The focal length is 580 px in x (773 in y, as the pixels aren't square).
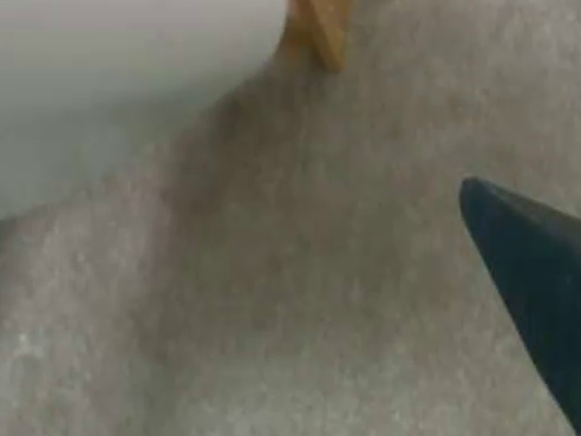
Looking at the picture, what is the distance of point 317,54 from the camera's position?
0.540m

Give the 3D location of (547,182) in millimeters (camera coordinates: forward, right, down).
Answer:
(451, 180, -21)

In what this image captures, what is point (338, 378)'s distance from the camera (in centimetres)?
46.5

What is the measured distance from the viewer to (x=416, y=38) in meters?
0.512

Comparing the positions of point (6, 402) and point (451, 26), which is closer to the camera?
point (451, 26)

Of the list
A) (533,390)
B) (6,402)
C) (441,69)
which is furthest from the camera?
(6,402)

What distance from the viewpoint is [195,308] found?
1.703 feet

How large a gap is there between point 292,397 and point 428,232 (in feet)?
0.468

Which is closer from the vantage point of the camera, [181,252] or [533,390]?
[533,390]

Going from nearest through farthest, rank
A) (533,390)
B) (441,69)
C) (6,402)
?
(533,390) < (441,69) < (6,402)

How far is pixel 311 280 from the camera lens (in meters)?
0.490

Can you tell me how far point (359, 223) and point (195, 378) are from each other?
6.75 inches

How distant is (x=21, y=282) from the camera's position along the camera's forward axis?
0.597 m

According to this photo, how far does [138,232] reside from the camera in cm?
55.7

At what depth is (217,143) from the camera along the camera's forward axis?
0.551 meters

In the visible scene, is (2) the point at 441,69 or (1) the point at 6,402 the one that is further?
(1) the point at 6,402

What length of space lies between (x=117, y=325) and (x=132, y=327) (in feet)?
0.059

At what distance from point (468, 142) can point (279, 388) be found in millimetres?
207

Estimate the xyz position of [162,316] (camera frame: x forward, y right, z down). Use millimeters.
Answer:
(528, -119, 68)

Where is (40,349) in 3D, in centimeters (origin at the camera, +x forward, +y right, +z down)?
(56.8, -25.6, 10.2)

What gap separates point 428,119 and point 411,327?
127 millimetres

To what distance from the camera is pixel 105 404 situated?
527mm

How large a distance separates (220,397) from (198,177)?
15.5 centimetres
